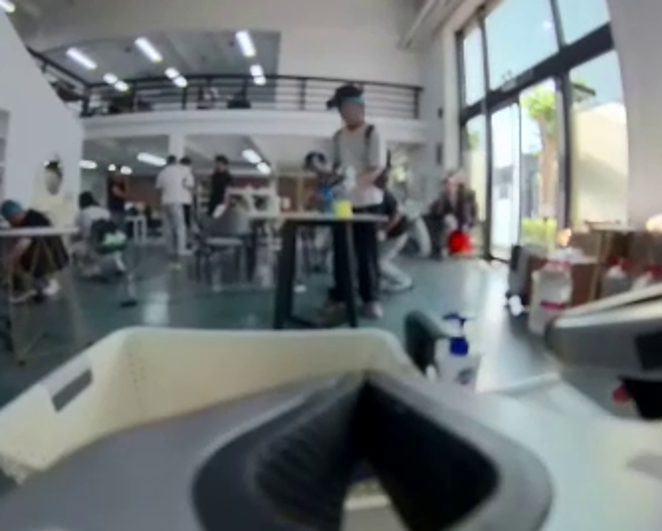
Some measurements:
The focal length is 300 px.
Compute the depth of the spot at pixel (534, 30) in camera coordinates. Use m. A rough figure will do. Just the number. 2.6
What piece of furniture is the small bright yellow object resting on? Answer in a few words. a table with dark legs
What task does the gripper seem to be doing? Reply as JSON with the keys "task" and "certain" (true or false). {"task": "unclear; the gripper is held over or near a cream-colored bin, with nothing plainly in its grasp", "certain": false}
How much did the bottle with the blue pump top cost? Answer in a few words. can't tell from the photo
